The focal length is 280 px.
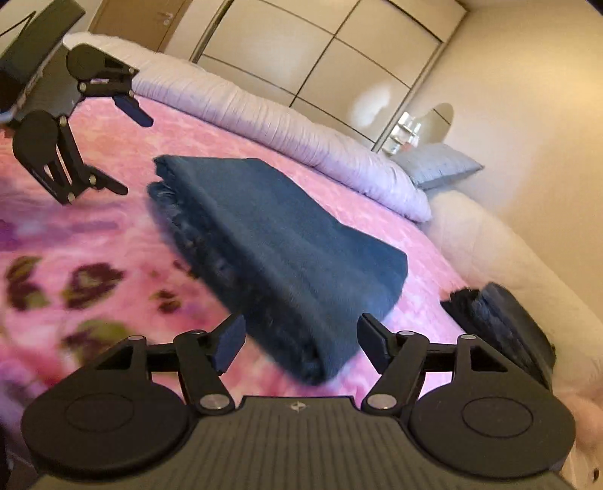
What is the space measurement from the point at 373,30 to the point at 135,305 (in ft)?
7.97

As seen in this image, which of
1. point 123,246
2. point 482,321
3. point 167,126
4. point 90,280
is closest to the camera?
point 90,280

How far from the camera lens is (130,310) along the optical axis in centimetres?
19.3

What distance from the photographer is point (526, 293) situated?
0.69 metres

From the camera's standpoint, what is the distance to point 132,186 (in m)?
0.32

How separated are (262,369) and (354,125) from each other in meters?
2.30

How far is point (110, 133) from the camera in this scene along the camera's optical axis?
0.42 m

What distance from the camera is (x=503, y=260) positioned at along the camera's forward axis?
81.8 centimetres

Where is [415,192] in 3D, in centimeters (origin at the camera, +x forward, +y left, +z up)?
(111.0, -51.1, 28.0)

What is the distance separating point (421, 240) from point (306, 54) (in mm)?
1770

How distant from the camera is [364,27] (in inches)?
63.07

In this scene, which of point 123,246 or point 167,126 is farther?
point 167,126

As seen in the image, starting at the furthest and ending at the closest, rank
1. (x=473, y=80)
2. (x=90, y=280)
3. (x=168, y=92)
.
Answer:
(x=473, y=80)
(x=168, y=92)
(x=90, y=280)

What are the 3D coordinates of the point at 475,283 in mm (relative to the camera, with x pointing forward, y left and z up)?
(877, -658, -97)

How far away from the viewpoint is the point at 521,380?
5.2 cm

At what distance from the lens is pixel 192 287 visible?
24.9 cm

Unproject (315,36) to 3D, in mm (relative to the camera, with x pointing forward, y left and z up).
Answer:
(1691, -146, 1738)

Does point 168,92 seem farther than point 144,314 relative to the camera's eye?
Yes

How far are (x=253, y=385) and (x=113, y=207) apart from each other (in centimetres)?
24.7

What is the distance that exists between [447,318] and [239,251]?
0.47 m

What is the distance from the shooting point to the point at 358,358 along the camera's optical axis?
28.7cm

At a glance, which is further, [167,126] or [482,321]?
[167,126]

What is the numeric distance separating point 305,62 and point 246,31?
55.3 cm
